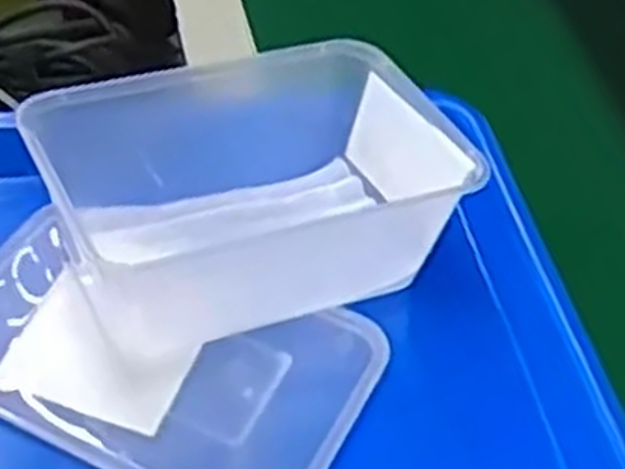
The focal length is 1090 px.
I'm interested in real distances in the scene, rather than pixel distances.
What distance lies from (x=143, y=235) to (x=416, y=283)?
0.121 meters

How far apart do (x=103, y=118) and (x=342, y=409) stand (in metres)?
0.158

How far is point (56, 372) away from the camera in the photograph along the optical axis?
426mm

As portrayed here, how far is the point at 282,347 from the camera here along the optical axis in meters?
0.442

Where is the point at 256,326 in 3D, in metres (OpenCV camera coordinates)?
(-0.023, 0.037, 0.445)

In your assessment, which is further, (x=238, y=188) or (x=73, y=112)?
(x=238, y=188)

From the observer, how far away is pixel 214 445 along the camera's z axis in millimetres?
408

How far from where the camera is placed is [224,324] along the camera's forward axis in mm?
443

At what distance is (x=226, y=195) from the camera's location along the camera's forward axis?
1.650 ft

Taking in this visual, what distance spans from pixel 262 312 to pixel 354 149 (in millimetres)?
110

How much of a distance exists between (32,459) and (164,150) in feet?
0.497

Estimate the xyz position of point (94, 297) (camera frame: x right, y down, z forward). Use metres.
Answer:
(-0.091, 0.026, 0.454)

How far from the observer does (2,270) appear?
46.4 centimetres

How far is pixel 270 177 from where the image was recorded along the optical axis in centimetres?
51.3

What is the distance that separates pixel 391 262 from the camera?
462mm

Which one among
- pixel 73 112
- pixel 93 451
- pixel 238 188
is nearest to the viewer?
pixel 93 451

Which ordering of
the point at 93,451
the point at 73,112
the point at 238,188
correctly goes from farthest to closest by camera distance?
the point at 238,188, the point at 73,112, the point at 93,451

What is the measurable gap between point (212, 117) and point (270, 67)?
3.3 centimetres

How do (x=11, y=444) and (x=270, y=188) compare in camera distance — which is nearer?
(x=11, y=444)

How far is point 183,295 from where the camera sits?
1.468 feet

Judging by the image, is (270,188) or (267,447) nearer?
(267,447)

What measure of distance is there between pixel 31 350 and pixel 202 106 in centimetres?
13.1

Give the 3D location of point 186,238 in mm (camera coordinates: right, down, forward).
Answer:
(-55, 2, 476)
